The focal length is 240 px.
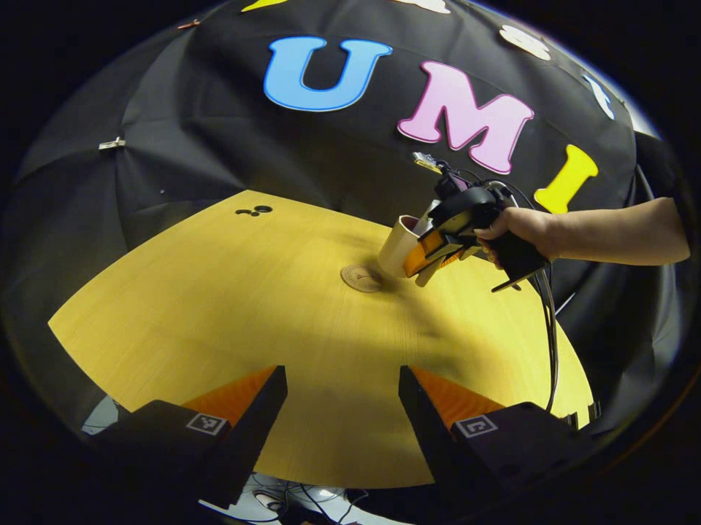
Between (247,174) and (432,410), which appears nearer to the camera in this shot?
(432,410)

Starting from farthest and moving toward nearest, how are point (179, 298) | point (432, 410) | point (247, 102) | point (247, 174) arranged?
point (247, 174) → point (247, 102) → point (179, 298) → point (432, 410)

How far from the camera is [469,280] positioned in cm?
58.8

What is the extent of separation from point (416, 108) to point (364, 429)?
700mm

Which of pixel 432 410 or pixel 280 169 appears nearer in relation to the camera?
pixel 432 410

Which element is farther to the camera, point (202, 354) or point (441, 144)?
point (441, 144)

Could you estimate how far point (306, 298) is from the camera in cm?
35.9

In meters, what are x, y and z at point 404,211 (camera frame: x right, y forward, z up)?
(0.159, 0.659, 0.169)

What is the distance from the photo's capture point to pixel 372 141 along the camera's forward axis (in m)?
0.522

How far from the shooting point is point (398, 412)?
0.731 ft

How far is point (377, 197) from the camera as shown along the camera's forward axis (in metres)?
0.639

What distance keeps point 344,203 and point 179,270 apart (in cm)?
48.9

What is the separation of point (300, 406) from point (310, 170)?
617 millimetres

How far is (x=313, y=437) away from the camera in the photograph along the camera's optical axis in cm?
17.4

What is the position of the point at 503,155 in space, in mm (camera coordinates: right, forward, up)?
(424, 483, 339)

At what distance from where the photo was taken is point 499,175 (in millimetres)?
525

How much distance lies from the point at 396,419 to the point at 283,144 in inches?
27.71

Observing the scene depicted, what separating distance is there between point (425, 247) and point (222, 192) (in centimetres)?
63.0

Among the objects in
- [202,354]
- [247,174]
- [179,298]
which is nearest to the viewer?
[202,354]

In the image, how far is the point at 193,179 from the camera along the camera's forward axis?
0.549 m

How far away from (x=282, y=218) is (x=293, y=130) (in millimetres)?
273

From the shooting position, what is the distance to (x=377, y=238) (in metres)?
0.617

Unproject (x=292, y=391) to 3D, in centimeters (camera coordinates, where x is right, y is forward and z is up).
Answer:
(-6.5, 21.9, -16.3)
